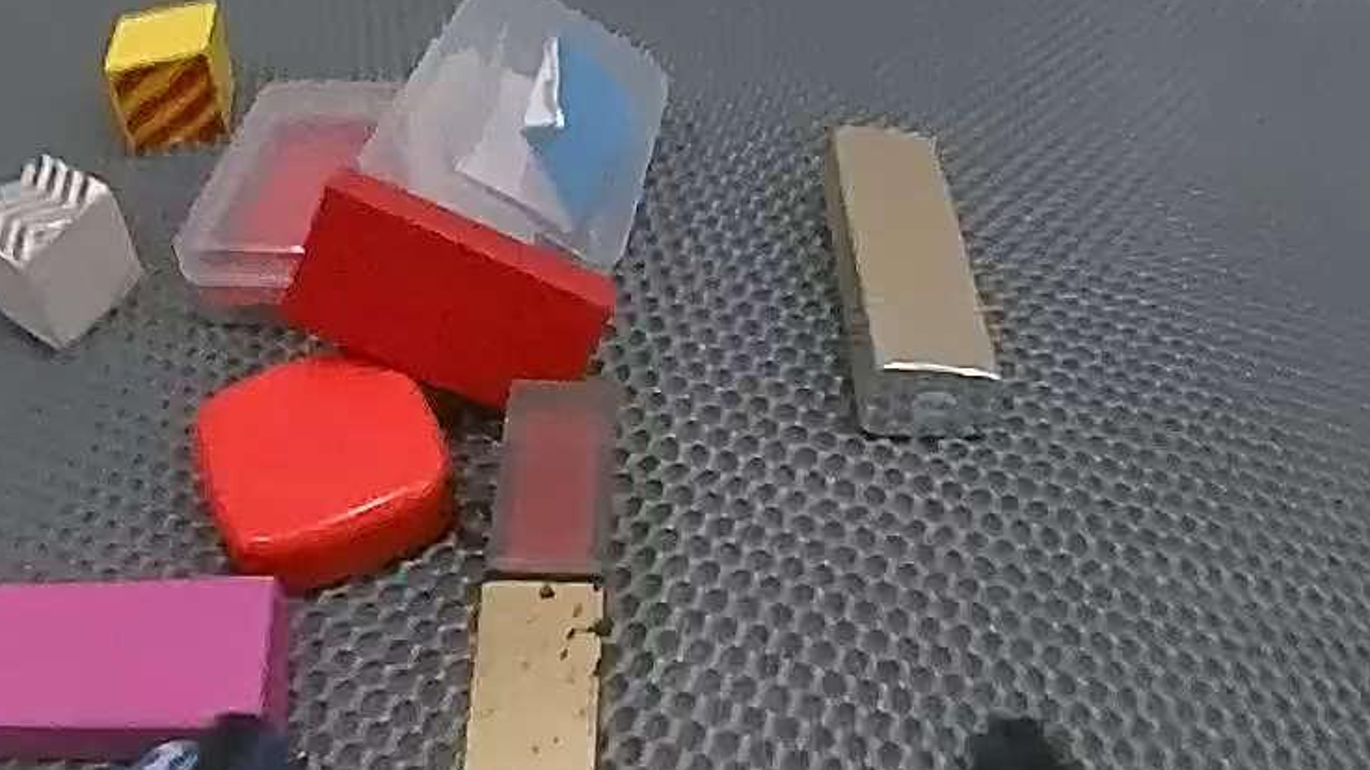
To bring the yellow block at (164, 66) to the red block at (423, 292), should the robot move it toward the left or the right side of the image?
right
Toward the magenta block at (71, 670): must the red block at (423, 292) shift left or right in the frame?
left
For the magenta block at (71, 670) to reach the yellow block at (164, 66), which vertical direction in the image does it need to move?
up
